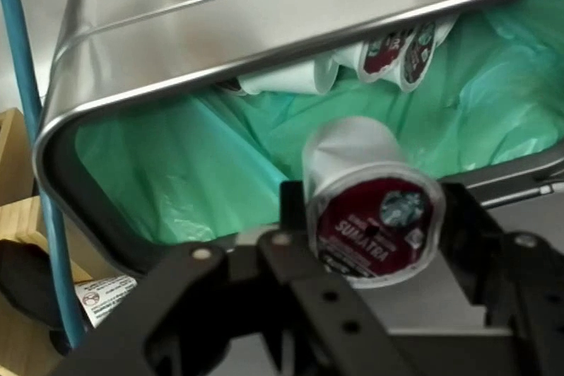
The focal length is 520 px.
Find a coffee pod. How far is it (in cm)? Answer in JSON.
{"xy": [374, 203], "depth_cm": 14.8}
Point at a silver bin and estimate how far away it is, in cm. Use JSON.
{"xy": [236, 27], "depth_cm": 18.5}
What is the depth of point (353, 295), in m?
0.098
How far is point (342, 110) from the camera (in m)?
0.297
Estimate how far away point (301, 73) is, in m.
0.279
